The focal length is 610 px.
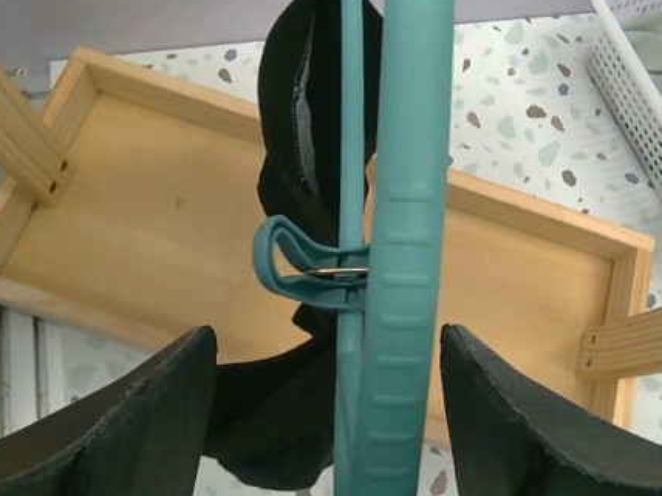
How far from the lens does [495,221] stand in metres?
0.586

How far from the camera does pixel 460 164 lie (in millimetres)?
615

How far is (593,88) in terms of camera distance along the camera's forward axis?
2.155ft

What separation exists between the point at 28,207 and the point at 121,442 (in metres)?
0.523

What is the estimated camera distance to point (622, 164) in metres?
0.630

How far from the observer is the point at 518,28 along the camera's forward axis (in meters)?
0.676

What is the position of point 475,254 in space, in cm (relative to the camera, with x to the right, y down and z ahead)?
(14.0, 0.6, 57.7)

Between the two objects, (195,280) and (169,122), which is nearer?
(195,280)

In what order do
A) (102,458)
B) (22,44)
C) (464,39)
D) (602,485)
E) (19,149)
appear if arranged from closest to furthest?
(602,485) < (102,458) < (19,149) < (22,44) < (464,39)

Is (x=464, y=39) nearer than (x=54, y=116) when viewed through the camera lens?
No

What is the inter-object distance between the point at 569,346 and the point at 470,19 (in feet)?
1.236

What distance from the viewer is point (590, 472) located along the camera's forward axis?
0.062 meters

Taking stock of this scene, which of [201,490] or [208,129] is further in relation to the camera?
[208,129]

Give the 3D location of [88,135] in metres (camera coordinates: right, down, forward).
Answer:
(-0.231, -0.109, 0.585)

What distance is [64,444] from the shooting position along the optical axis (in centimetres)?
8.1

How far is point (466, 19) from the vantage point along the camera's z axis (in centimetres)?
66.9

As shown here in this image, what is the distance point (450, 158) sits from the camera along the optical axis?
615 millimetres

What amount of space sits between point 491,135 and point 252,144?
9.80 inches

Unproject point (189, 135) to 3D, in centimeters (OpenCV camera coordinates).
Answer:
(-13.8, -11.1, 59.3)

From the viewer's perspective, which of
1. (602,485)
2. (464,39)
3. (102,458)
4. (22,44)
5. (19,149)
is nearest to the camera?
(602,485)

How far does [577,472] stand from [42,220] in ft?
1.877

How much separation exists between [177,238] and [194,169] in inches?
2.80

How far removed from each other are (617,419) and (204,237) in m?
0.392
